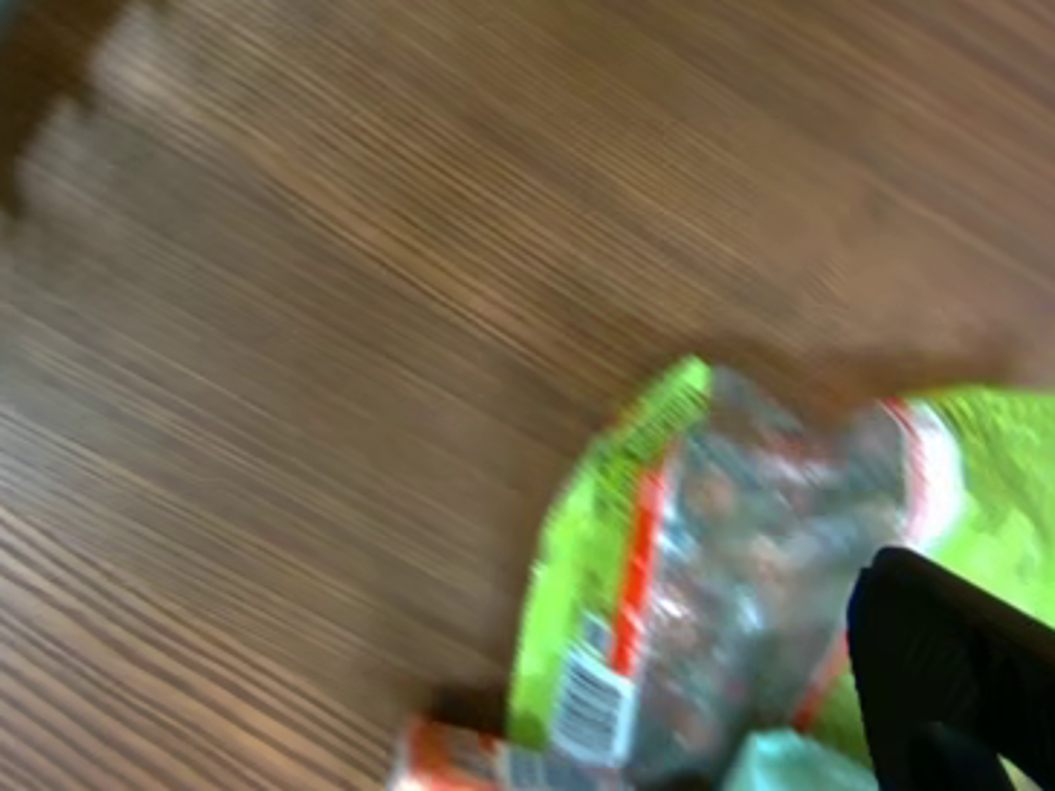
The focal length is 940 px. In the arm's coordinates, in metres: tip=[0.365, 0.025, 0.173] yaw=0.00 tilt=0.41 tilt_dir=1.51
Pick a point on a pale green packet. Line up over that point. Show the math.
Pale green packet: at (1044, 511)
Going straight down, the gripper lands at: (368, 357)
Error right in the image ≈ 0.190 m
Error up in the image ≈ -0.039 m
Image right, in the arm's axes = (cos(yaw), sin(yaw)) = (cos(0.00), sin(0.00)) = (1.000, 0.000)
Image up, in the arm's axes = (-sin(yaw), cos(yaw)) = (0.000, 1.000)
Move = error right · image right + error up · image up = 0.190 · (1.000, 0.000) + (-0.039) · (0.000, 1.000) = (0.190, -0.039) m
Target = tip + move = (0.365, 0.025) + (0.190, -0.039) = (0.555, -0.014) m
Distance to move = √(0.190² + (-0.039)²) = 0.194 m
Already lined up (within 0.02 m)? 0.194 ≥ 0.02, so no
